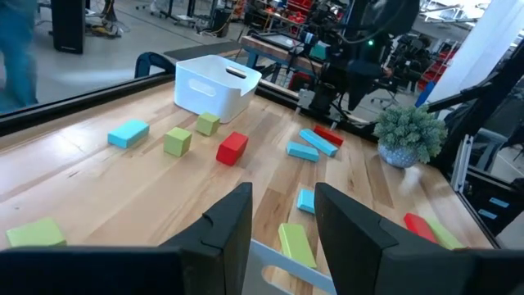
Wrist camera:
<question>Please, the length of the small teal block at x=123, y=138? (Unit: cm) Round it.</question>
<answer>~6 cm</answer>
<question>Where along the depth axis is the yellow-green cube at x=177, y=138, counting from the camera? (Unit: cm) Round it.</question>
<answer>~38 cm</answer>
<question>Wider than 9 cm? I mean the yellow-green cube at x=177, y=138. (Y/N)</question>
<answer>N</answer>
<question>how far is the red block at x=232, y=147 from the small teal block at x=123, y=138 in real life
(Unit: cm) Round it.</question>
<answer>~15 cm</answer>
